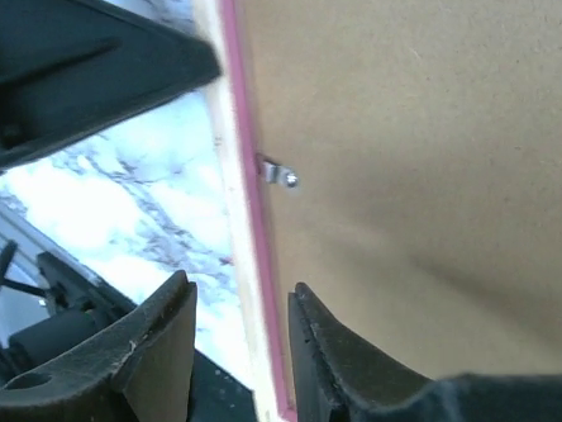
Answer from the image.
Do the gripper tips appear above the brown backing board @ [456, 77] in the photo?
No.

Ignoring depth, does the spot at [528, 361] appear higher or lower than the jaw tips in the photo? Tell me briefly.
The spot at [528, 361] is lower in the photo.

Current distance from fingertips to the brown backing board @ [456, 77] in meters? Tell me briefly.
Close to 0.087 m.

